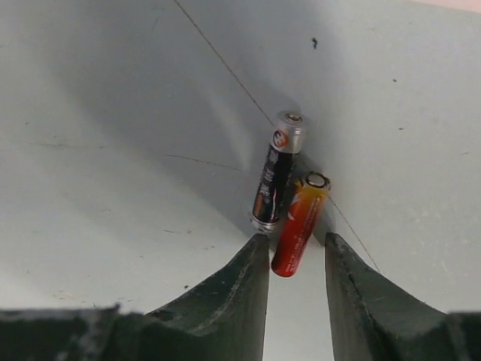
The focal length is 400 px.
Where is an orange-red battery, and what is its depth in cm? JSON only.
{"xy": [299, 224], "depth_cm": 13.5}
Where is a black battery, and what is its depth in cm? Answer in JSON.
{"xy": [277, 180], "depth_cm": 12.4}
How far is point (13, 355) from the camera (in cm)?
3.2
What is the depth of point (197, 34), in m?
0.109
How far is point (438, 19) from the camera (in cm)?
10.3
